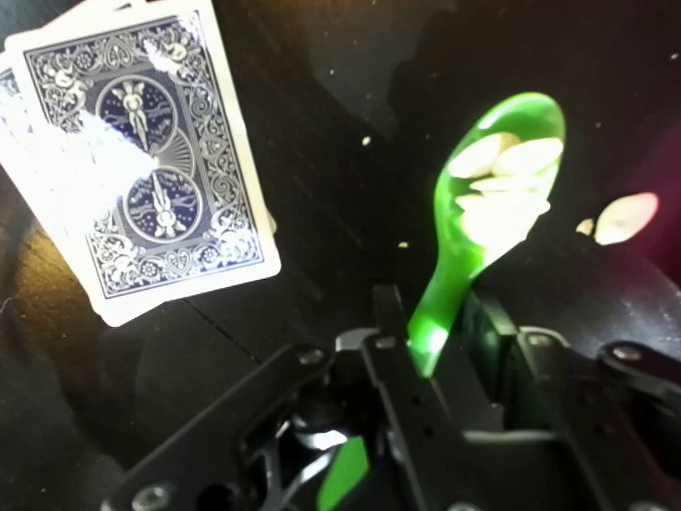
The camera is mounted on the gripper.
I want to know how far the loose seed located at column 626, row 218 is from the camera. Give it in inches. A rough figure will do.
approximately 7 in

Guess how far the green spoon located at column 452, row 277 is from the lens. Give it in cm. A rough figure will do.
approximately 16 cm

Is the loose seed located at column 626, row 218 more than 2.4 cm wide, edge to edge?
no

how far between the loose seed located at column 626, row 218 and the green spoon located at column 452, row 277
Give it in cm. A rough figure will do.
approximately 6 cm

